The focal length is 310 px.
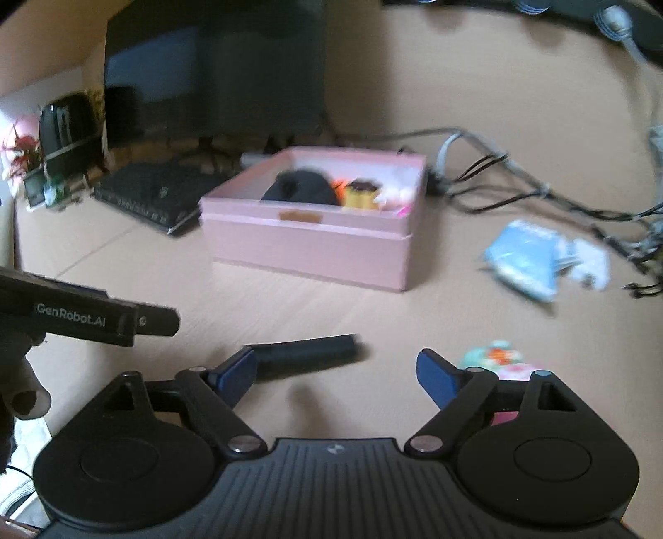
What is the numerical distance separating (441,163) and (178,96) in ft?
1.60

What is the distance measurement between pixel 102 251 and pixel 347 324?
1.179 feet

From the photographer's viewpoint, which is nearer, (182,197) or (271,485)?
(271,485)

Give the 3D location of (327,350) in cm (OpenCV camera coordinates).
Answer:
(-0.6, 4.3, 19.3)

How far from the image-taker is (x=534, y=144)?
1.125ft

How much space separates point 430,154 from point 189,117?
43.2 centimetres

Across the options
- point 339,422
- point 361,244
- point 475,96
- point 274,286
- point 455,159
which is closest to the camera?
point 339,422

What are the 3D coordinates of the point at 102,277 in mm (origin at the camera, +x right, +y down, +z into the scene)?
(-279, -5, 289)

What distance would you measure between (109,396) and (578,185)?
52.0 centimetres

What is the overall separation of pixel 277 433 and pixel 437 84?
47.3cm

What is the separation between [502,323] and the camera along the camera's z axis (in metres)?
0.22

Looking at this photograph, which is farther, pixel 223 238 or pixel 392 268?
pixel 223 238

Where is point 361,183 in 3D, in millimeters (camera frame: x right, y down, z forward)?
(27, -114, 344)

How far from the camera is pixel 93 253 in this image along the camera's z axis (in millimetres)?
337

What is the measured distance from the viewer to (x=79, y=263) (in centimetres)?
32.0

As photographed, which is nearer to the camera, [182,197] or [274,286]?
[274,286]

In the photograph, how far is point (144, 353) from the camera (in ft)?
0.67

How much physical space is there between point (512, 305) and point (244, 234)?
0.25 metres

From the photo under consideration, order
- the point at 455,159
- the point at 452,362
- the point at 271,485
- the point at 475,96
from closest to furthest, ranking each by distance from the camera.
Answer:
the point at 271,485 → the point at 452,362 → the point at 475,96 → the point at 455,159

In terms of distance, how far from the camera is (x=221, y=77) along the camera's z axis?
1.302 ft

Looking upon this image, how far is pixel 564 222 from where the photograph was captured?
1.199 feet

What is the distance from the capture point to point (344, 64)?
1.392 feet

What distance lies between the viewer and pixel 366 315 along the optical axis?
0.776 ft
